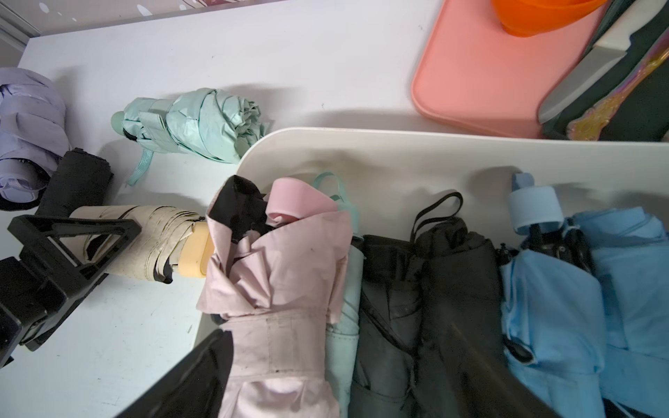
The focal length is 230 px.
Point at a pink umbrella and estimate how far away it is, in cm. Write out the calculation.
Location: (283, 275)
Edge pixels: (201, 293), (341, 304)
Apparent span = √((341 − 201)² + (304 − 293)²) = 140 px
Actual span ≈ 8.4 cm
Depth = focal length × actual span / apparent span = 230 × 8.4 / 140 = 13.8 cm
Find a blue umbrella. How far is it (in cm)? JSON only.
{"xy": [560, 308], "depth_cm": 14.7}
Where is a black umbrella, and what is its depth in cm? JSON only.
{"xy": [435, 290], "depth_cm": 16.7}
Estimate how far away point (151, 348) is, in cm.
24.8
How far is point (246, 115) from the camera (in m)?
0.234
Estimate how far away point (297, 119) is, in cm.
28.9
